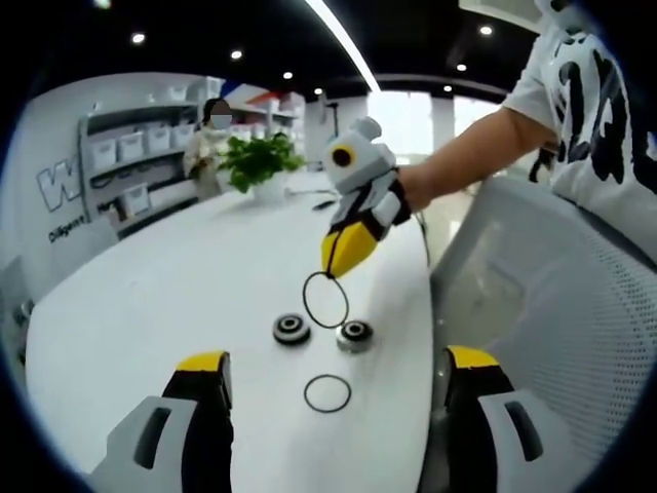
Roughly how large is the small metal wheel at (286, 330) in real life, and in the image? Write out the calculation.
Actual span ≈ 4.0 cm
Opposite edges: (273, 333), (308, 326)
Apparent span = sqrt((308 - 273)^2 + (333 - 326)^2) = 36 px
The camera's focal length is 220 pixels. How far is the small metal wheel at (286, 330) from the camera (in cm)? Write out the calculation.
Depth = focal length * actual span / apparent span = 220 * 4.0 / 36 = 24.4 cm
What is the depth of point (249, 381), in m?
0.18
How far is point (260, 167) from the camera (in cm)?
77.4
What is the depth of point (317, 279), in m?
0.35
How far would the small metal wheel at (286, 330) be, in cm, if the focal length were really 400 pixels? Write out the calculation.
Depth = focal length * actual span / apparent span = 400 * 4.0 / 36 = 44.4 cm
